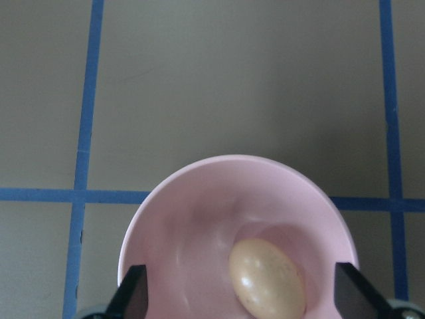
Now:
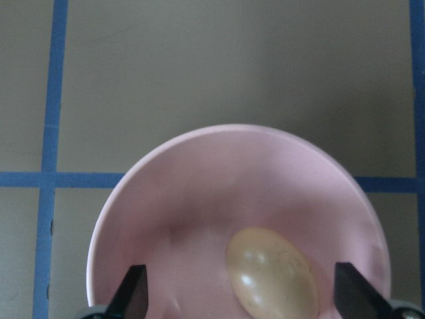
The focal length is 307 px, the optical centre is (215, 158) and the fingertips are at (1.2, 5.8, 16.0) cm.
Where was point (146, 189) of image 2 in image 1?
[165, 205]
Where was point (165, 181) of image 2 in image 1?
[180, 198]
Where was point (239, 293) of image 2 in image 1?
[239, 291]
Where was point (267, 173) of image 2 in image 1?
[263, 193]
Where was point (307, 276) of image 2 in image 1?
[294, 279]
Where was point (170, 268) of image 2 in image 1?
[181, 272]
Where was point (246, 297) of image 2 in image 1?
[244, 295]
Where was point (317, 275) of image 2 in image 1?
[303, 278]
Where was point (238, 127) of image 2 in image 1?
[238, 157]
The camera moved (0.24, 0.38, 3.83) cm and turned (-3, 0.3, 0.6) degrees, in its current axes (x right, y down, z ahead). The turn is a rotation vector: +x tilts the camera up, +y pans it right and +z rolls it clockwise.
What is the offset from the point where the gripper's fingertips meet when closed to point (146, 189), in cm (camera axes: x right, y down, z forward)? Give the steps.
Match in image 1: (165, 205)
Lens distortion: small
With the camera's turn undone = (165, 205) rotated by (3, -0.3, -0.6) degrees = (164, 189)
Disparity in x = 164 - 146 = 18 px
Pixels from centre = 164 - 215 = -51 px
Depth = (focal length * move right - pixels from centre * move ahead) / disparity = (307 * 0.24 - (-51) * 3.83) / 18 = (73.68 - (-195.33)) / 18 = 269.01 / 18 = 14.9 cm
Right of the camera = (x - centre x) * depth / focal length = (146 - 215) * 14.9 / 307 = -3.3 cm
Down from the camera = (y - centre y) * depth / focal length = (189 - 158) * 14.9 / 307 = 1.5 cm
From the fingertips = (right, down, depth) - fingertips = (-3.3, 1.5, 14.9) - (1.2, 5.8, 16.0) = (-4.5, -4.3, -1.1) cm
Between the fingers? no
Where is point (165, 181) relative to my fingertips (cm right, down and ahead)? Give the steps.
Match in image 1: (180, 198)
Lens distortion: small
With the camera's turn undone = (180, 198) rotated by (3, -0.3, -0.6) degrees = (179, 182)
Disparity in x = 179 - 165 = 14 px
Pixels from centre = 179 - 215 = -36 px
Depth = (focal length * move right - pixels from centre * move ahead) / disparity = (307 * 0.24 - (-36) * 3.83) / 14 = (73.68 - (-137.88)) / 14 = 211.56 / 14 = 15.1 cm
Right of the camera = (x - centre x) * depth / focal length = (165 - 215) * 15.1 / 307 = -2.5 cm
Down from the camera = (y - centre y) * depth / focal length = (181 - 158) * 15.1 / 307 = 1.1 cm
From the fingertips = (right, down, depth) - fingertips = (-2.5, 1.1, 15.1) - (1.2, 5.8, 16.0) = (-3.7, -4.7, -0.9) cm
Between the fingers? no
